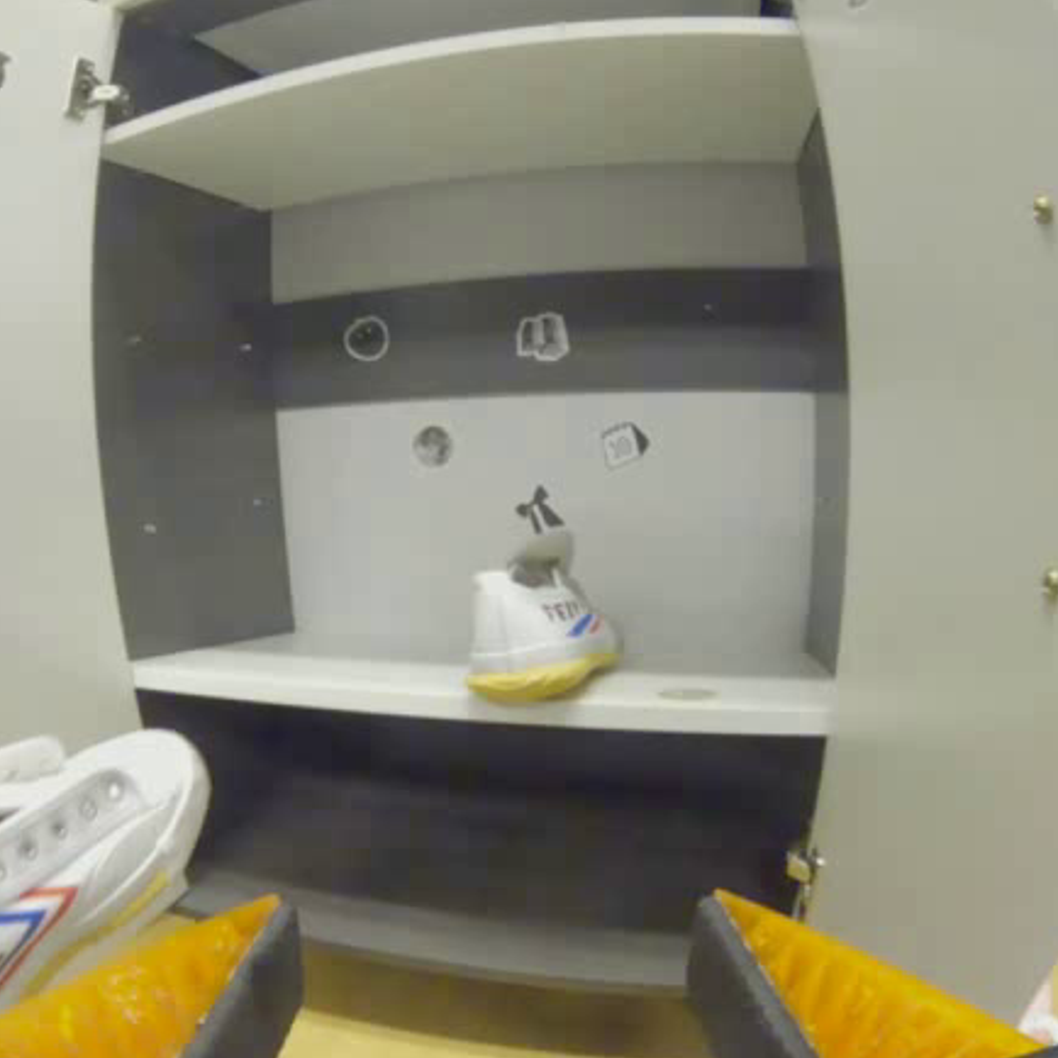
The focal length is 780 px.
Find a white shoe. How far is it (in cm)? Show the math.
Pixel: (547, 639)
Edges: (472, 654), (586, 598)
Size in pixels = √((586 - 472)² + (654 - 598)²) = 127 px
Physical size ≈ 6.9 cm
Depth = focal length × physical size / size in pixels = 780 × 6.9 / 127 = 42.4 cm
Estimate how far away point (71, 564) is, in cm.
43.4
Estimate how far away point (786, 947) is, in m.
0.121
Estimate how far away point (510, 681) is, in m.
0.401
